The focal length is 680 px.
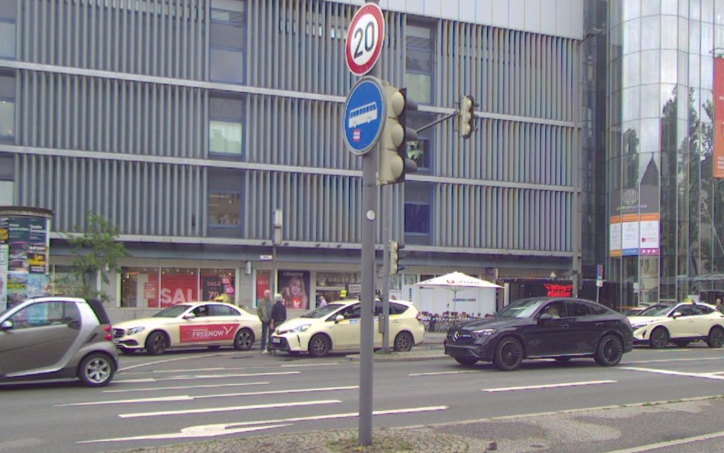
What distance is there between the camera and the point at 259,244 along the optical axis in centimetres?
3752

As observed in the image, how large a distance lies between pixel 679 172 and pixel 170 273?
2976cm

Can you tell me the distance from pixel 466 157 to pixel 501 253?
6.13 metres

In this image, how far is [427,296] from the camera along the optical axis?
41757mm

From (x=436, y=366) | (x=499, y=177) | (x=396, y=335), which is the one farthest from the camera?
(x=499, y=177)

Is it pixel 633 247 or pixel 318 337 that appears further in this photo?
pixel 633 247

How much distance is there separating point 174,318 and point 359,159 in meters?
14.4

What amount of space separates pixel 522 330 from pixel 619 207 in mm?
27104

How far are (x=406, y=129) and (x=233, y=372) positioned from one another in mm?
8153

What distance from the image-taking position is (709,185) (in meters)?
39.9

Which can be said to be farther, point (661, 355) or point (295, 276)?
point (295, 276)

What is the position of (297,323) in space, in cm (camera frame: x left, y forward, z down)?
(175, 1819, 253)

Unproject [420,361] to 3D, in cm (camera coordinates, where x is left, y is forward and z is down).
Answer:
(-132, 1520, 297)

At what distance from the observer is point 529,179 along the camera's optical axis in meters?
42.4

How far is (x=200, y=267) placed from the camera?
46.1 meters

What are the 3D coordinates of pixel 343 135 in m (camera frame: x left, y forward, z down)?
(0.17, 6.15, -0.78)

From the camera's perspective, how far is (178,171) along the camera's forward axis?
36.3m

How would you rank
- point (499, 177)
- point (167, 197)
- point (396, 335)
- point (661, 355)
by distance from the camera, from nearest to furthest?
point (661, 355)
point (396, 335)
point (167, 197)
point (499, 177)

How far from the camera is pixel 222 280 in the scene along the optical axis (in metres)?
39.2

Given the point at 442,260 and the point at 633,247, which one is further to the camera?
the point at 442,260

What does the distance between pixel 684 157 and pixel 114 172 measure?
1249 inches

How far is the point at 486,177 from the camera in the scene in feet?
136

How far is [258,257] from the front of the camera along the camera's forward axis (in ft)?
126
